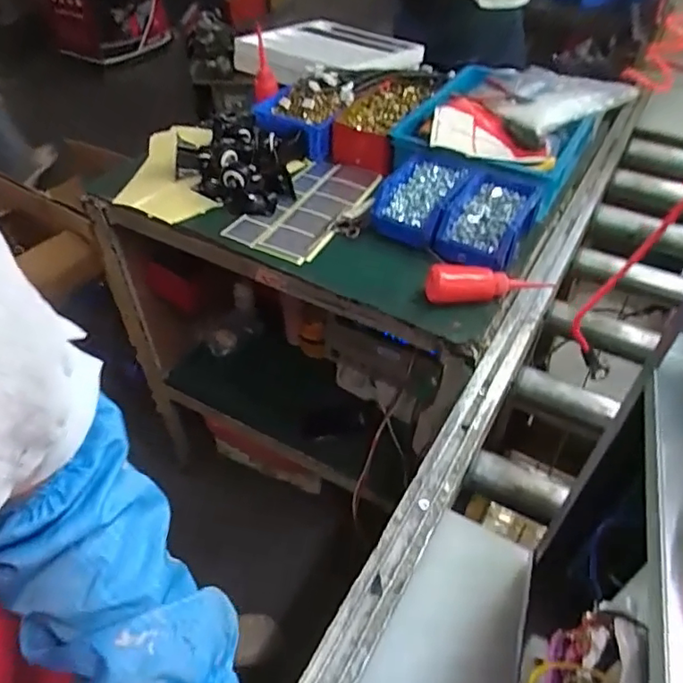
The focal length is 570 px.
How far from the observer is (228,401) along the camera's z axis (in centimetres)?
118.5

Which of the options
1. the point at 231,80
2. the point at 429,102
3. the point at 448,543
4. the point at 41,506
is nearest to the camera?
the point at 41,506

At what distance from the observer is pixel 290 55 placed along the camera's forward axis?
115.9 centimetres

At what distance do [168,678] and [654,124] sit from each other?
1393 mm

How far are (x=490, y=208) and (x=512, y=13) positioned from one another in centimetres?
87.5

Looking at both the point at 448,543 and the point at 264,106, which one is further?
the point at 264,106

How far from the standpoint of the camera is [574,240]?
0.895m

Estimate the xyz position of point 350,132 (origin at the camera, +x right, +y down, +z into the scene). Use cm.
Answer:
(1.6, -34.6, 94.0)

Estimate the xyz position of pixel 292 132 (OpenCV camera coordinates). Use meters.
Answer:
(-0.086, -0.367, 0.996)

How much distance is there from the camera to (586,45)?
2002 millimetres

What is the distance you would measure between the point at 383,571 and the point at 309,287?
1.284 feet

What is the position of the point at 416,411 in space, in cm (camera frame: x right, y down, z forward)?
(13.8, 12.9, 104.5)

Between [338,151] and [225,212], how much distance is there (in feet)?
0.762

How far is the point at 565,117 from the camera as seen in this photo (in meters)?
0.945

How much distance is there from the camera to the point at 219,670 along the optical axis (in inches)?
13.09

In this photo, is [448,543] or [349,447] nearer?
[448,543]

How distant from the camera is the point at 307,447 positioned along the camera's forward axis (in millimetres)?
1093

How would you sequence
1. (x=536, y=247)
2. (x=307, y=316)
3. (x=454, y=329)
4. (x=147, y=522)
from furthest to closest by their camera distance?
(x=307, y=316) → (x=536, y=247) → (x=454, y=329) → (x=147, y=522)

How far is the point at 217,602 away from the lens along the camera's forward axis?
353 mm

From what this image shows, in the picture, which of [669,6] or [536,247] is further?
[669,6]

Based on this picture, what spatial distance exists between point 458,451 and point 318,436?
51.1 centimetres

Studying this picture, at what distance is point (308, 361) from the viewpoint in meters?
1.234

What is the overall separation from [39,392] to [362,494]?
0.853 metres
